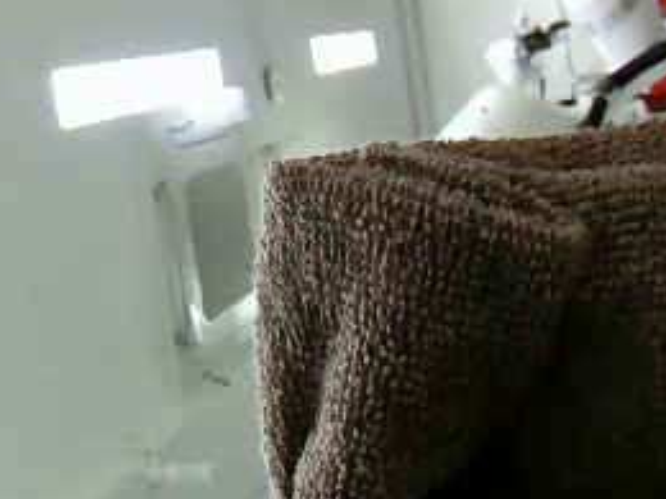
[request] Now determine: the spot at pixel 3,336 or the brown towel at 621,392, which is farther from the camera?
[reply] The spot at pixel 3,336, I'd say.
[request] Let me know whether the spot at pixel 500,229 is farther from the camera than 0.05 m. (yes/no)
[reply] yes
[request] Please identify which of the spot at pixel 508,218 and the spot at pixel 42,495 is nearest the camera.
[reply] That would be the spot at pixel 508,218.
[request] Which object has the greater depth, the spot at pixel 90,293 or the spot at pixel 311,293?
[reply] The spot at pixel 90,293, by depth.
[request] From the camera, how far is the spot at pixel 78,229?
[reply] Maybe 2.525 m.
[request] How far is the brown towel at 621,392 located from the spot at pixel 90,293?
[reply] Best guess: 2.541 m.
